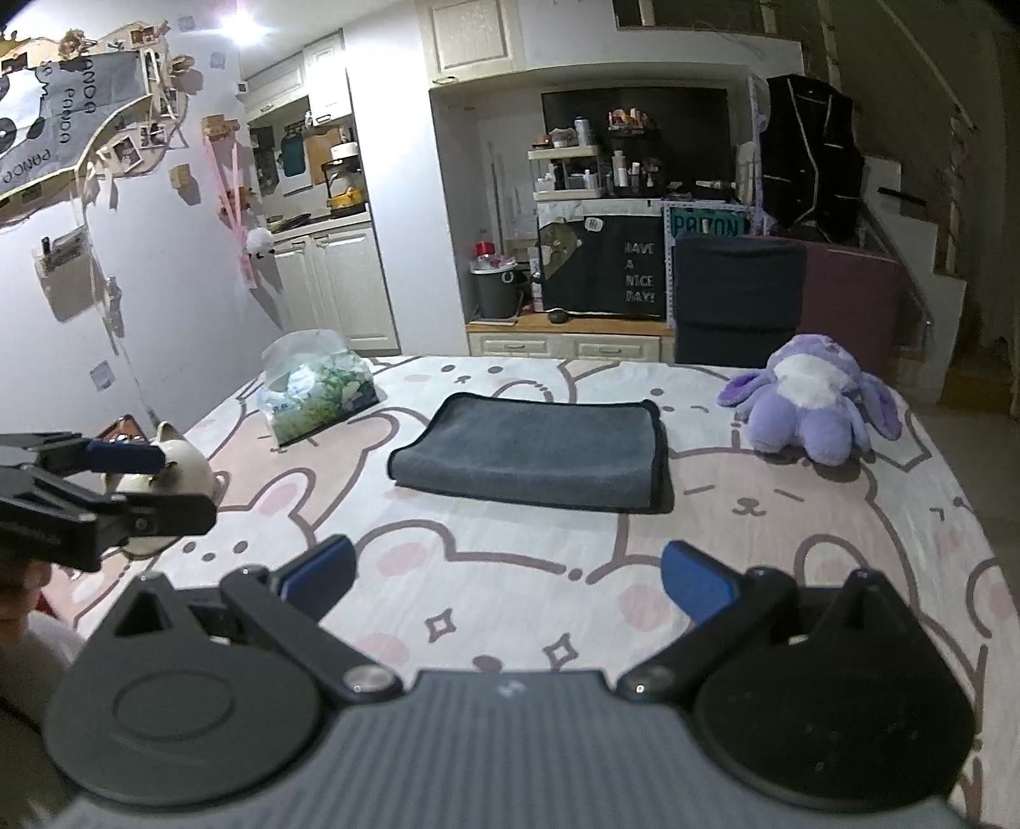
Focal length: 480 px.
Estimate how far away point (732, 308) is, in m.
1.164
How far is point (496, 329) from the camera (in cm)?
238.3
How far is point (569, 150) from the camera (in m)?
1.873
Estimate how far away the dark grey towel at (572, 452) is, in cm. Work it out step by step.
Real span ≈ 30.3 cm
Opposite edges: (409, 446), (666, 457)
Apparent span = sqrt((666 - 409)^2 + (457 - 446)^2) = 257 px
Distance from the camera = focal length * real span / apparent span = 480 * 30.3 / 257 = 56.6 cm
